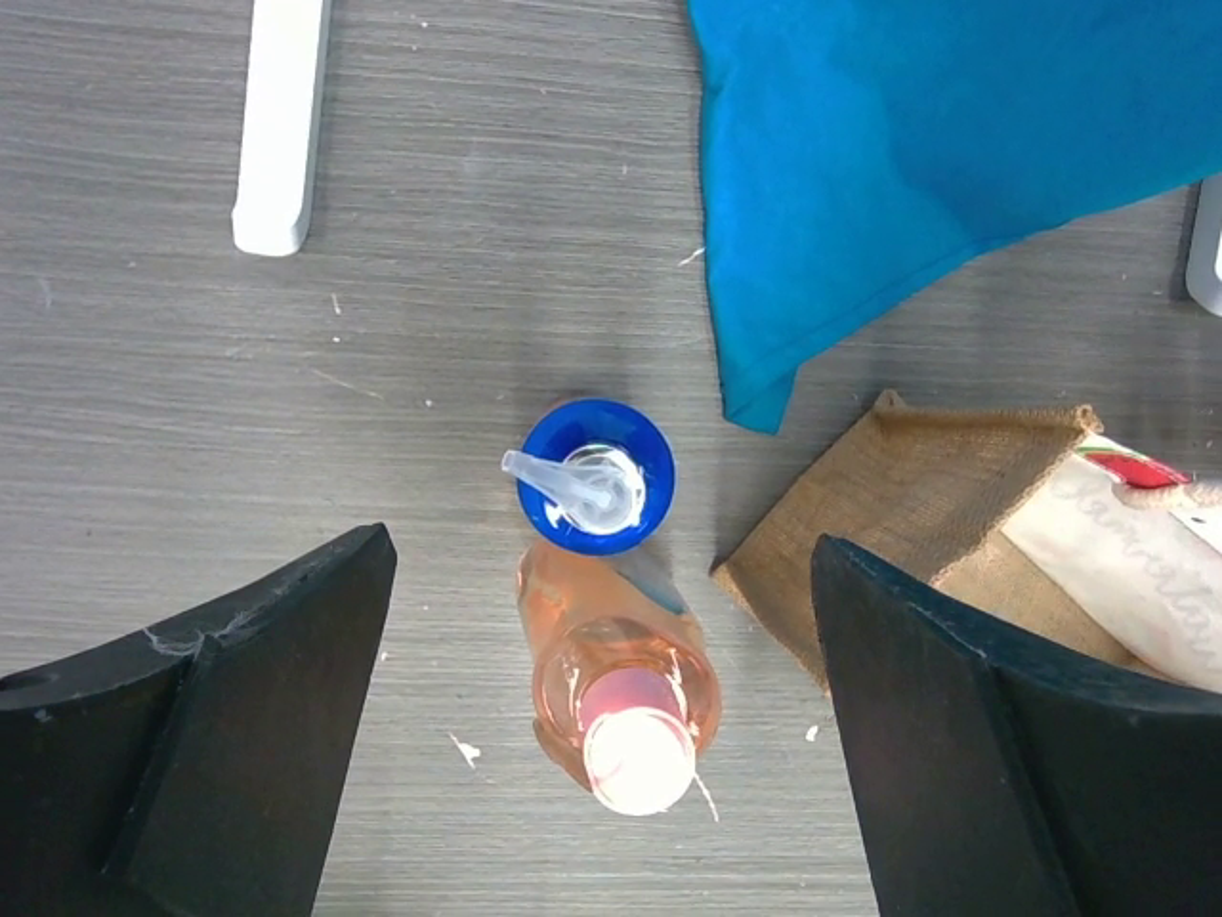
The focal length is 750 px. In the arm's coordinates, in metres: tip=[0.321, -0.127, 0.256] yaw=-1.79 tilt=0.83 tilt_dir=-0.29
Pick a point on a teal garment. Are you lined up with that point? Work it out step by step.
Teal garment: at (888, 142)
Going straight down, the gripper lands at: (585, 508)
Offset right in the image: about 0.159 m
Offset up in the image: about 0.166 m
Image right, in the arm's axes = (cos(yaw), sin(yaw)) = (cos(-1.79), sin(-1.79)) = (-0.217, -0.976)
Image up, in the arm's axes = (-sin(yaw), cos(yaw)) = (0.976, -0.217)
Move = offset right * image right + offset up * image up = 0.159 * (-0.217, -0.976) + 0.166 * (0.976, -0.217) = (0.128, -0.191) m
New position = tip + move = (0.321, -0.127) + (0.128, -0.191) = (0.449, -0.318) m
Distance to move = sqrt(0.128^2 + (-0.191)^2) = 0.230 m
Lined up (within 0.02 m)? 0.230 >= 0.02, so no
